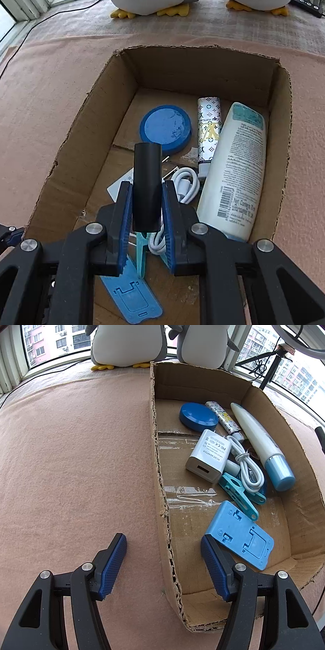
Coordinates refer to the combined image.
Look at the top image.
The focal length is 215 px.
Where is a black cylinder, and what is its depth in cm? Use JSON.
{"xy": [146, 183], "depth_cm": 11.1}
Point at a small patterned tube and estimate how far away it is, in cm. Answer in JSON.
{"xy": [209, 134], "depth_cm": 18.5}
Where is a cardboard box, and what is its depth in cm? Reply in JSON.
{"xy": [283, 134], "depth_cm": 13.1}
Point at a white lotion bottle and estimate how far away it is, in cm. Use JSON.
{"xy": [237, 172], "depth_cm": 14.0}
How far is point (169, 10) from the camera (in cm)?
31.3
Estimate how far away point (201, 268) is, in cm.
6.2
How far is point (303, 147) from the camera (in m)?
0.166
